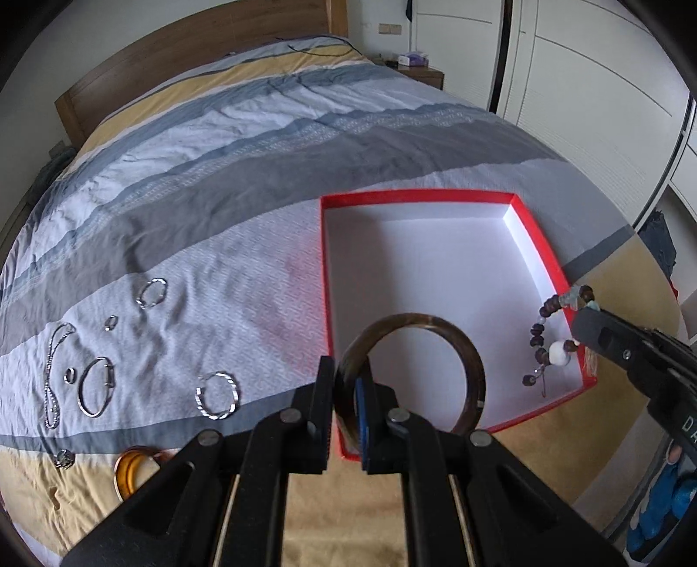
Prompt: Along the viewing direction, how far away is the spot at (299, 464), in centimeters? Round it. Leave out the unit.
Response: 6

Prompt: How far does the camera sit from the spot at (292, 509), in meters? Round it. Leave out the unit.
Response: 0.14

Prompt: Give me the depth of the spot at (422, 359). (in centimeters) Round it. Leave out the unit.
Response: 19

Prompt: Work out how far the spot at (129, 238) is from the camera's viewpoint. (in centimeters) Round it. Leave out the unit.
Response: 28

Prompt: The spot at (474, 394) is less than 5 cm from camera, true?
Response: no

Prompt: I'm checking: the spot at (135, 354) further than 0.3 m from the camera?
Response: no

